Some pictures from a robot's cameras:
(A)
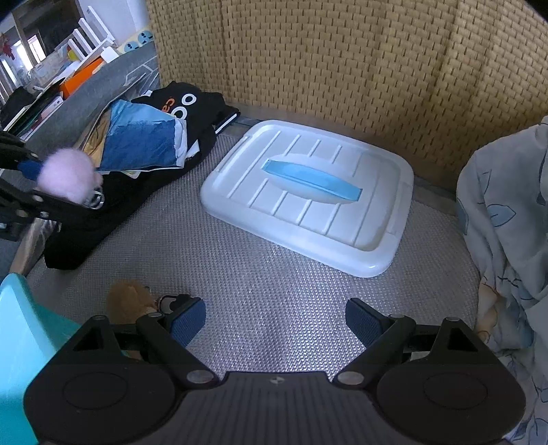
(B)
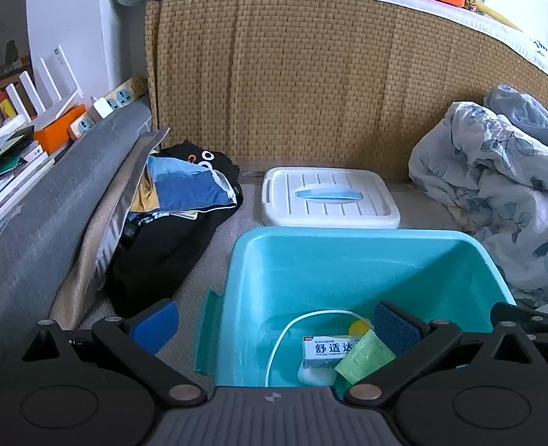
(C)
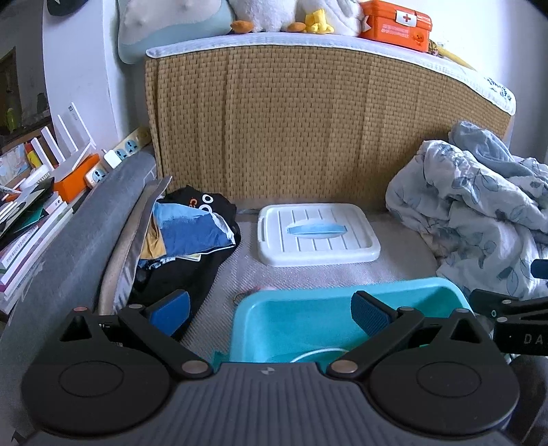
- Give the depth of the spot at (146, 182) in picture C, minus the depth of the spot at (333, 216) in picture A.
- 23.5 cm.
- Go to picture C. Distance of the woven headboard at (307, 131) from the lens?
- 58.0 cm.
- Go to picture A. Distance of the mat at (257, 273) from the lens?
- 28.3 cm.
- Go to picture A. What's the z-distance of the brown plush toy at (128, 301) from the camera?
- 24.1 cm.
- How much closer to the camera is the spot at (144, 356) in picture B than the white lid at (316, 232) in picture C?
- 49.1 cm.
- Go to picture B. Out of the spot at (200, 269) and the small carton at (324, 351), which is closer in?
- The small carton at (324, 351).
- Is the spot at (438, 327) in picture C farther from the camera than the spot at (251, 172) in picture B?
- No.
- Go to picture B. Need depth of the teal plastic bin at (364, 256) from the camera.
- 30.1 cm.
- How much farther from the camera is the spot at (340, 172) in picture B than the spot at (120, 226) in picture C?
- 25.8 cm.
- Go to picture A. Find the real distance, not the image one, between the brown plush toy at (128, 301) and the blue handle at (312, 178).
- 26.9 cm.
